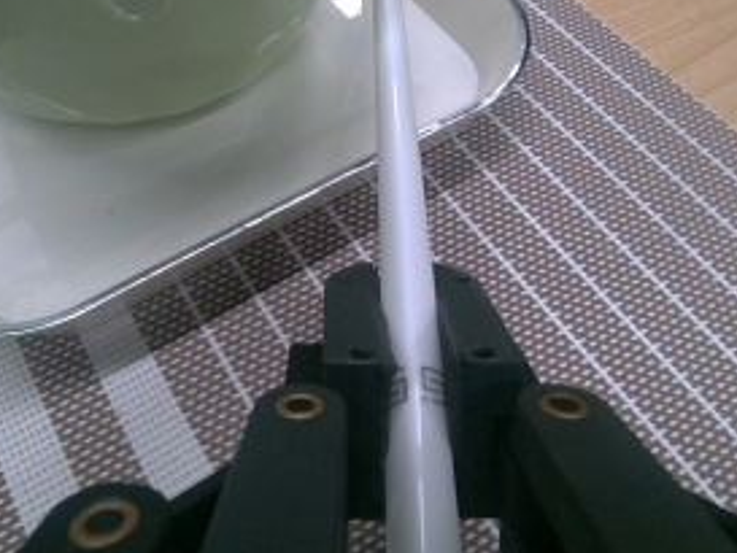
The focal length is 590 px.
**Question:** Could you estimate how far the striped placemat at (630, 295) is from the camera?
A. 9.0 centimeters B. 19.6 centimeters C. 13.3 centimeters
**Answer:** C. 13.3 centimeters

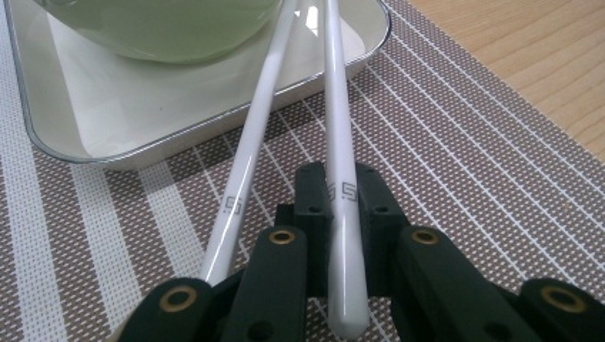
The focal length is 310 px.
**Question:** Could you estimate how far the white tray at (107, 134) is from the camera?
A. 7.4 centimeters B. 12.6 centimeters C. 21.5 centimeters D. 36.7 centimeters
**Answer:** B. 12.6 centimeters

